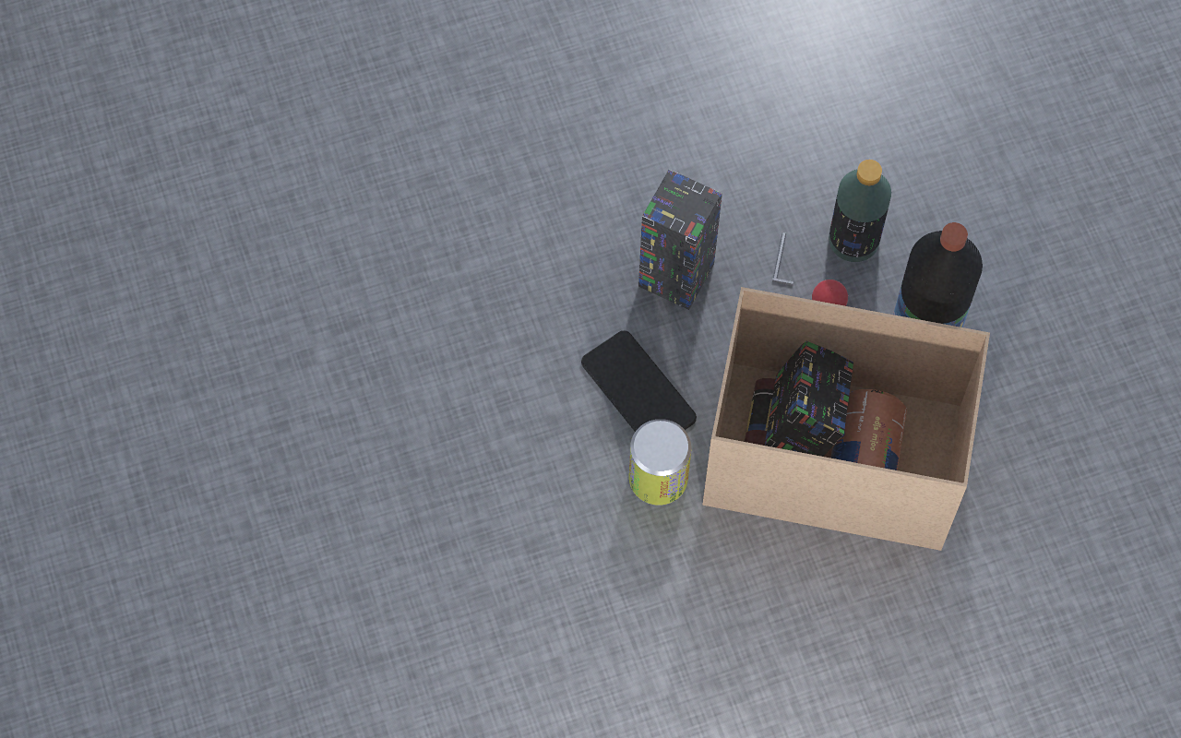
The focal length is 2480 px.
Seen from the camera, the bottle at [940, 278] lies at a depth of 10 ft.
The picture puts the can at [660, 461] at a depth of 10 ft.
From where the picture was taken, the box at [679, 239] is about 10 ft away.
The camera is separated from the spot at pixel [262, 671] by 10 ft.
